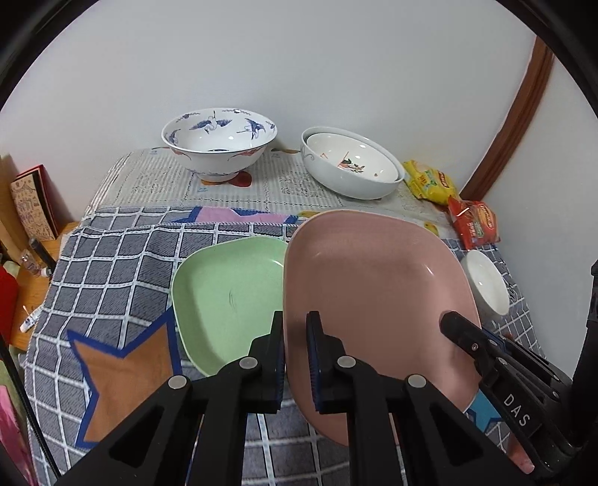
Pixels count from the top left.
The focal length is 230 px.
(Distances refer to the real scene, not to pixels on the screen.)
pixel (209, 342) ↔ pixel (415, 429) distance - 0.193 meters.
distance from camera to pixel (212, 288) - 0.228 meters.
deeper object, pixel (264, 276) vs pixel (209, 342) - Pixel (264, 276).
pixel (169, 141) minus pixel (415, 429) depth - 0.225 meters.
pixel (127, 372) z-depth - 0.144 meters.
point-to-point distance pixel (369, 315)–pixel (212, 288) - 0.159 meters.
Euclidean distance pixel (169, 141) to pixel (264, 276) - 0.249 meters.
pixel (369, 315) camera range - 0.145 meters.
